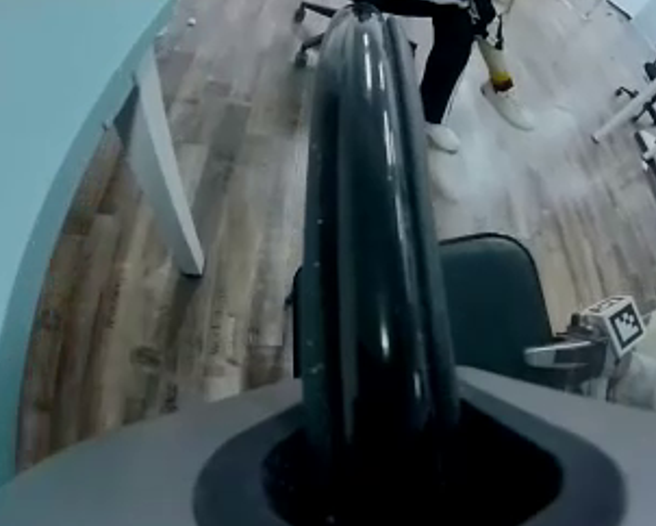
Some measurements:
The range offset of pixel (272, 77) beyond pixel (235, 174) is 187 millimetres.
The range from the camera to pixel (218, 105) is 1139 millimetres.
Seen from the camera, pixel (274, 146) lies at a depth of 1128 millimetres.
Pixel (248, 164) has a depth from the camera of 1082 millimetres.
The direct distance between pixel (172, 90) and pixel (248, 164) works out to 462 millimetres.
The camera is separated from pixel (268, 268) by 982 millimetres.
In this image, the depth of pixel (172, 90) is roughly 1125 millimetres.
